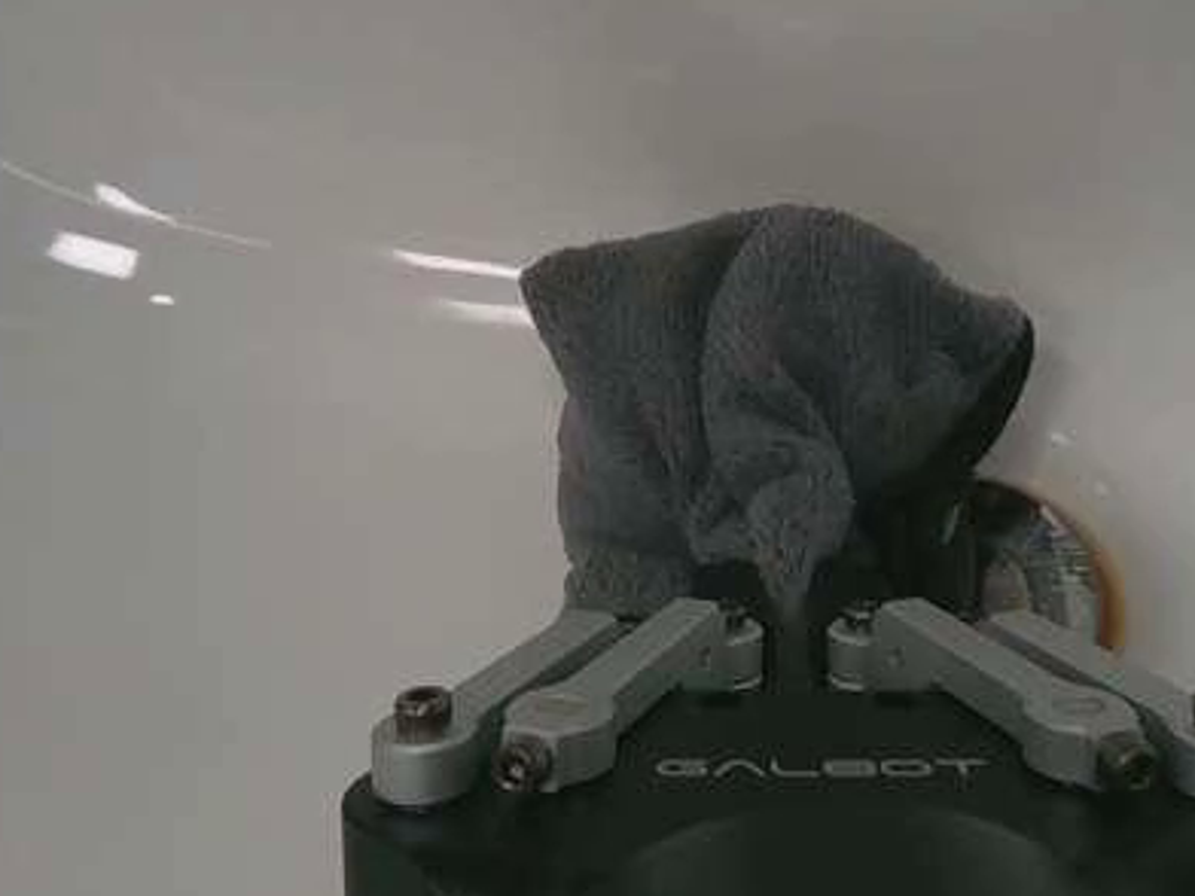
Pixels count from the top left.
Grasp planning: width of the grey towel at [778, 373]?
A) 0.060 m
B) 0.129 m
A)
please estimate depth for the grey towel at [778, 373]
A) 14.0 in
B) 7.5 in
B)
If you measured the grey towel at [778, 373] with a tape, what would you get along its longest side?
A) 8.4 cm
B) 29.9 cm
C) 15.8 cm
A)
